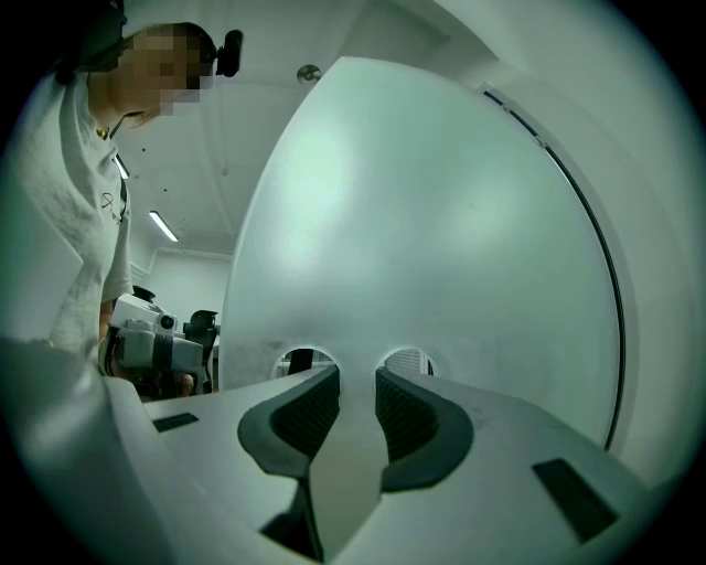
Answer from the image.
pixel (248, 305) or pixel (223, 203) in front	pixel (248, 305)
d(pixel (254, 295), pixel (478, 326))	18.1 cm
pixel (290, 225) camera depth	12.1 cm
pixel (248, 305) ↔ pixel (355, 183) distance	13.0 cm
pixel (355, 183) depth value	12.7 cm
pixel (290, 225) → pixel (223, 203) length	376.1 cm
